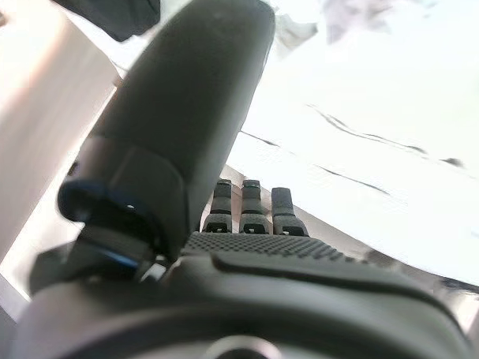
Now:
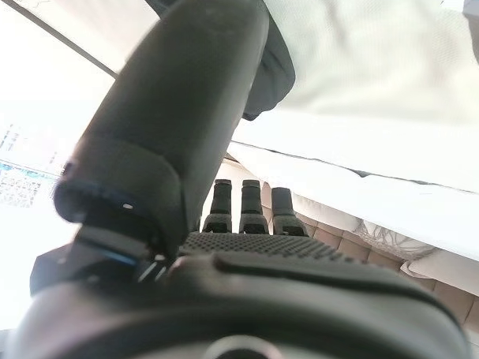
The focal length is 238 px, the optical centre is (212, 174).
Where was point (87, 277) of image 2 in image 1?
on the gripper
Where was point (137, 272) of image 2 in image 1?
on the gripper
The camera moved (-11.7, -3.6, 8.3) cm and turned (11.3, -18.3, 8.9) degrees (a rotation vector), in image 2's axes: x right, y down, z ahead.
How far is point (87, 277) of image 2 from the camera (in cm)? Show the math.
Match in image 1: it moves with the camera, so can't triangulate
Estimated depth ≈ 5.1 cm
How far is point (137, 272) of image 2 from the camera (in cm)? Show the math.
Match in image 1: it moves with the camera, so can't triangulate
Estimated depth ≈ 5.2 cm
